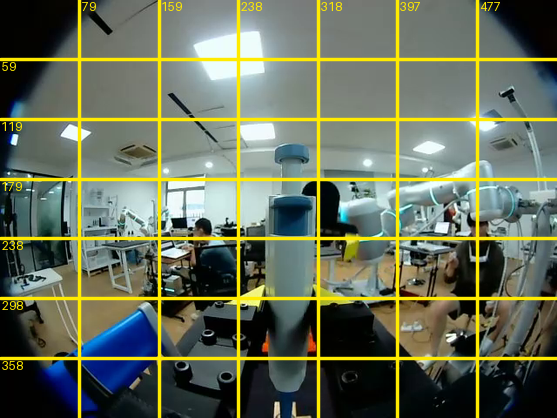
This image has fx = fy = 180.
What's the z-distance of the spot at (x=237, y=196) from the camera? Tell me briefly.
Approximately 5.35 m.
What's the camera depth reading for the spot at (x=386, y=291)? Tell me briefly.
About 2.07 m from the camera.
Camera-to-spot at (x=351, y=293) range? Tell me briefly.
Estimated at 2.19 m.
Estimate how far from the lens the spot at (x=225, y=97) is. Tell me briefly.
1.87 m or so.
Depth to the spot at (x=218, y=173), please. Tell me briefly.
About 5.37 m from the camera.
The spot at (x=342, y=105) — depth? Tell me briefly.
Looks like 2.15 m.
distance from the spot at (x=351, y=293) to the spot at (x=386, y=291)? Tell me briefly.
Roughly 0.50 m.
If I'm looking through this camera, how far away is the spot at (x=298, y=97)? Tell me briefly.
Roughly 2.00 m from the viewpoint.
